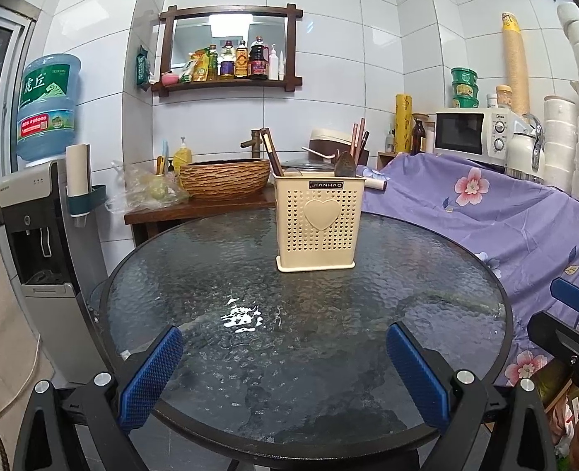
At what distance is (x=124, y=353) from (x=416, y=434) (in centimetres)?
30.4

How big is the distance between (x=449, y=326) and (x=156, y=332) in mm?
375

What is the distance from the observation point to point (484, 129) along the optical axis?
2.431ft

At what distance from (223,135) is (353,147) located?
0.980m

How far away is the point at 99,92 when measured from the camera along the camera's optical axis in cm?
66.6

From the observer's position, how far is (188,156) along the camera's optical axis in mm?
1168

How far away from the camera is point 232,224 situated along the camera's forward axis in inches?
26.50

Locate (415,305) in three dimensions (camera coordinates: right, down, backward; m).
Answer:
(0.182, 0.098, -0.323)

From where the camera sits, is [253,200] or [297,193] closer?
[297,193]

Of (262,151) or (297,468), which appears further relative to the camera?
(262,151)

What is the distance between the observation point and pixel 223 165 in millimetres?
874

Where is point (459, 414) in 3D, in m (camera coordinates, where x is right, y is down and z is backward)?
(0.049, 0.050, -0.047)

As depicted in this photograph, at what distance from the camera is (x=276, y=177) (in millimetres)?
362

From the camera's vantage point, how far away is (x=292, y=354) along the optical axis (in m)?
0.244

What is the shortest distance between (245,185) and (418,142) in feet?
2.934

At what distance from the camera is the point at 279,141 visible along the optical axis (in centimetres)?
130.3

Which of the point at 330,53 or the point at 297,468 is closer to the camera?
the point at 297,468

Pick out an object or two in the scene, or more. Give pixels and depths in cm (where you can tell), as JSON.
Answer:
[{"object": "woven basket", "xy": [224, 178], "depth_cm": 89.0}, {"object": "wooden side shelf", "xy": [186, 210], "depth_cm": 85.9}, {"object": "dark spoon", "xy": [345, 165], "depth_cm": 40.3}, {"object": "water dispenser", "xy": [42, 239]}, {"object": "purple flowered cloth", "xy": [505, 218]}, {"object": "cream perforated holder", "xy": [318, 223], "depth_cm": 39.4}]
